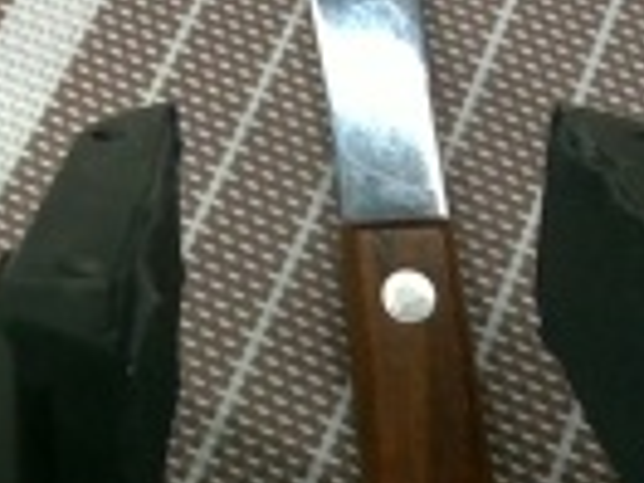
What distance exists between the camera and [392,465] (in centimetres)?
10.2

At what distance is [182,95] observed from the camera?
0.14 metres

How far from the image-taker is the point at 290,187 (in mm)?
133

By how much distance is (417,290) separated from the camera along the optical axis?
4.82 inches

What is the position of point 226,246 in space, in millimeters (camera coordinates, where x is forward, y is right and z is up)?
(132, -12, 0)

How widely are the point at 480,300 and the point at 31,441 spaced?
0.247 feet

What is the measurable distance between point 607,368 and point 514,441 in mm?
45

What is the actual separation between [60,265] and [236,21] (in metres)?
0.07

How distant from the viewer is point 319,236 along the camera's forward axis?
5.19 inches

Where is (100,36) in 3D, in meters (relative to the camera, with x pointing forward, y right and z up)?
(0.138, -0.029, 0.027)

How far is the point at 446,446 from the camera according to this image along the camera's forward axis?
104mm

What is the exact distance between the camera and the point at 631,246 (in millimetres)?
81

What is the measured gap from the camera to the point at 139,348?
0.238 feet

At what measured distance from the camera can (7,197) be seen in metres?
0.13

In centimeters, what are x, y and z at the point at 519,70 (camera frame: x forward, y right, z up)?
(13.7, 2.5, 2.2)
